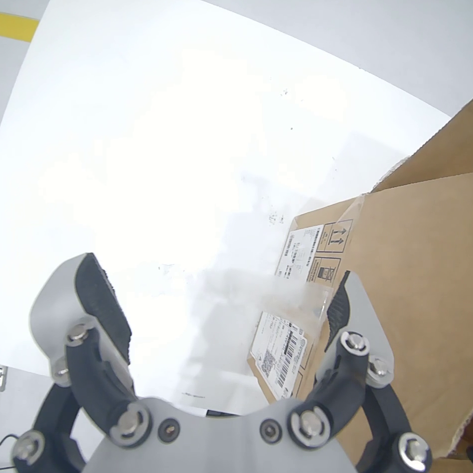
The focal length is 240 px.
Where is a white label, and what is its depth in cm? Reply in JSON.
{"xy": [278, 347], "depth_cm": 27.9}
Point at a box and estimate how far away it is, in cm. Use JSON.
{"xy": [447, 246], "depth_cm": 12.7}
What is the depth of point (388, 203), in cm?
18.1
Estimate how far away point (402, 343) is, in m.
0.136
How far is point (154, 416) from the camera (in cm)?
6.2
